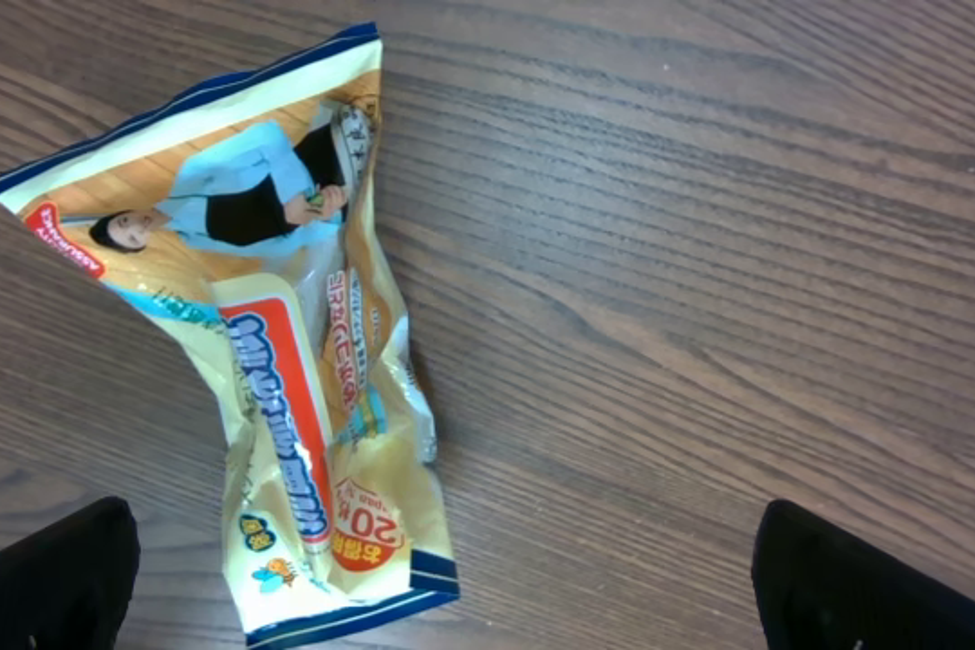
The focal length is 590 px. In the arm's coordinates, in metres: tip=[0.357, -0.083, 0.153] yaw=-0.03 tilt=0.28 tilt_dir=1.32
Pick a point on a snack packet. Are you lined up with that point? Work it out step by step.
Snack packet: at (282, 345)
Going straight down, the gripper lands at: (411, 338)
Gap right in the image ≈ -0.039 m
Gap up in the image ≈ 0.014 m
Image right, in the arm's axes = (cos(yaw), sin(yaw)) = (cos(-0.03), sin(-0.03)) = (1.000, -0.030)
Image up, in the arm's axes = (-sin(yaw), cos(yaw)) = (0.030, 1.000)
Move = gap right × image right + gap up × image up = -0.039 × (1.000, -0.030) + 0.014 × (0.030, 1.000) = (-0.039, 0.015) m
New position = tip + move = (0.357, -0.083) + (-0.039, 0.015) = (0.318, -0.068) m
Distance to move = √((-0.039)² + 0.015²) = 0.042 m
Lined up (within 0.02 m)? 0.042 ≥ 0.02, so no
